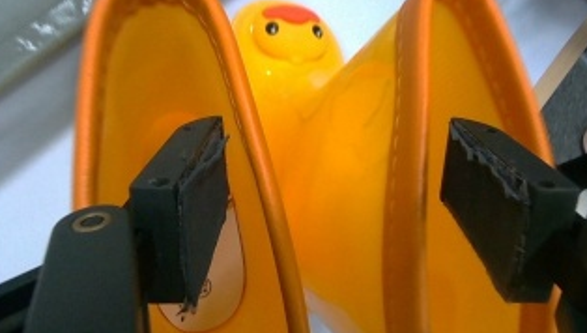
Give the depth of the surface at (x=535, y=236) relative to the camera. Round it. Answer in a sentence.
The camera is 0.08 m from the surface at (x=535, y=236).
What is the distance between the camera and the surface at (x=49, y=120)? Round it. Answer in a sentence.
It's about 0.26 m away.
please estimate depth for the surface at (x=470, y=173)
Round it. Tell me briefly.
Estimated at 0.10 m.
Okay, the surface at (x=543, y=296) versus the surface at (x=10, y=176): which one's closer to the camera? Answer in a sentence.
It's the surface at (x=543, y=296).
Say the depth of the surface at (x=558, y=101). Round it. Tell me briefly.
Depth: 1.23 m.
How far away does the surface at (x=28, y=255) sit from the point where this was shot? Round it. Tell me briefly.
Maybe 0.25 m.
